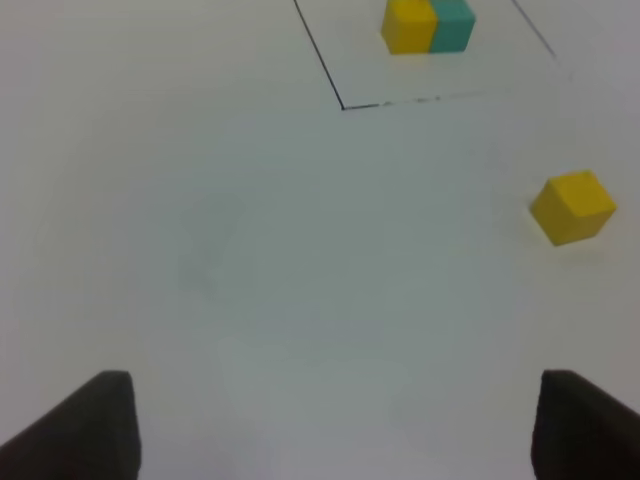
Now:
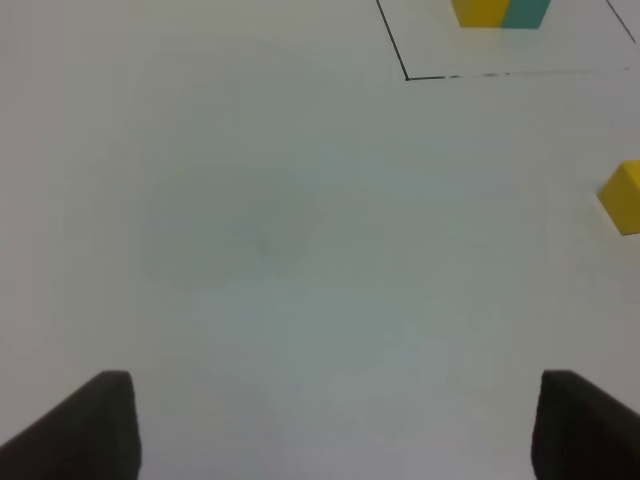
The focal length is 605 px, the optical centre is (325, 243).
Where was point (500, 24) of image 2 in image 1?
[428, 49]
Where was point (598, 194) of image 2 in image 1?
[529, 208]
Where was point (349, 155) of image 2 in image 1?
[292, 188]
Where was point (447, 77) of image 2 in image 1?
[381, 105]
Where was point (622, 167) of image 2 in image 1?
[549, 183]
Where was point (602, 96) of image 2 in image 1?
[528, 113]
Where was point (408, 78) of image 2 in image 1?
[344, 108]
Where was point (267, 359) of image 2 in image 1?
[223, 400]
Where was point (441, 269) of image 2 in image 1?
[387, 294]
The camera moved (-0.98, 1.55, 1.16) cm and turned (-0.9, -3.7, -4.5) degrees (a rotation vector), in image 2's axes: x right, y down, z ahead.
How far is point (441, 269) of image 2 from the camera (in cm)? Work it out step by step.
In image 1: (387, 294)
Lens distortion: small
Corrected for the turn = (387, 294) rotated by (0.9, 3.7, 4.5) degrees = (423, 291)
Parallax in y = 291 - 269 = 22 px
Pixels from centre = 291 - 243 = 48 px
Depth = (focal length · move down - pixels from centre · move ahead) / parallax = (605 · 1.55 - 48 · 1.16) / 22 = (937.75 - 55.68) / 22 = 882.07 / 22 = 40.1 cm
